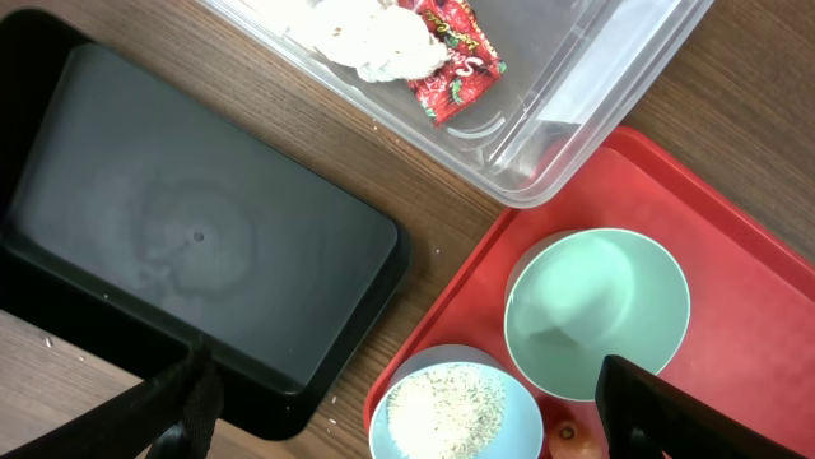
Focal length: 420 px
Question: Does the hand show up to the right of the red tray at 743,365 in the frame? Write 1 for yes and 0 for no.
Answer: 0

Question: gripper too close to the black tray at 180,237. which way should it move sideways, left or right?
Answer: Right.

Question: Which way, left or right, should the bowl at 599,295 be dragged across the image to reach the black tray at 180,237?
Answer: Left.

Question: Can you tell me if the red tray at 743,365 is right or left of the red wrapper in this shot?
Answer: Right.

